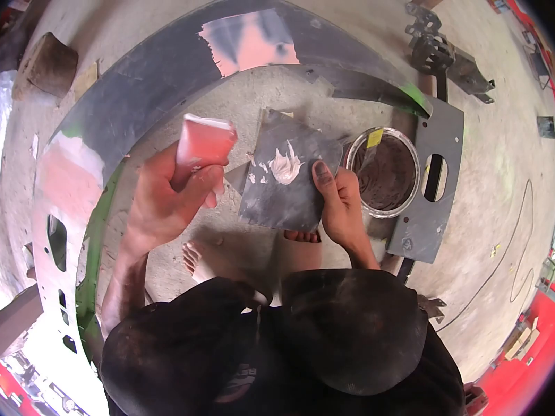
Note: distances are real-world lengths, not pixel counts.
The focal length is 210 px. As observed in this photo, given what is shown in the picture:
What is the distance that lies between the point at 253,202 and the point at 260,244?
333 mm

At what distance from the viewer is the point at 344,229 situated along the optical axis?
237mm

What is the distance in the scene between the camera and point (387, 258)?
0.596 m

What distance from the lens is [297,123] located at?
23.0 cm

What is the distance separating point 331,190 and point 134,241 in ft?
0.696

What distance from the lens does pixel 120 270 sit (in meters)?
0.192

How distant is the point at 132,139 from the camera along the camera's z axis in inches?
9.82

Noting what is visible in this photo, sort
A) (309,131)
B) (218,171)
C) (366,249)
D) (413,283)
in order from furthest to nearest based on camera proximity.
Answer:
1. (413,283)
2. (366,249)
3. (309,131)
4. (218,171)

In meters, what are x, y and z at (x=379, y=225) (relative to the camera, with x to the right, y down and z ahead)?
(0.297, 0.049, 0.568)

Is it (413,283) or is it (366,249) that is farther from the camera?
(413,283)

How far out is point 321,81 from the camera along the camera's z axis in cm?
49.4

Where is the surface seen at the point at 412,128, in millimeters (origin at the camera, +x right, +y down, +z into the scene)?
(390, -229, 494)

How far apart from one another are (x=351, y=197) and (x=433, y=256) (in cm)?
45.0

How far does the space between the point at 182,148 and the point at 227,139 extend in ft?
0.138

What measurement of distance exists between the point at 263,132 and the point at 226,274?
42.7 centimetres

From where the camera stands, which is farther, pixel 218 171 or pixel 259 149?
pixel 259 149

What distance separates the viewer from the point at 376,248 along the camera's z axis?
0.597m

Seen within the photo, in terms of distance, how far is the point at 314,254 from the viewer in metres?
0.555

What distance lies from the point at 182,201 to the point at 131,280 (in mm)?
137

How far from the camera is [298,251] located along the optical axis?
21.85 inches

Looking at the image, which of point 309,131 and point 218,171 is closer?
point 218,171

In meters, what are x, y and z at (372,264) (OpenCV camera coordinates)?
(0.138, 0.080, 0.278)

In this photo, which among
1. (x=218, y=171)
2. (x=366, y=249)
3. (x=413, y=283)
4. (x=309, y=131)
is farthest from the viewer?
(x=413, y=283)
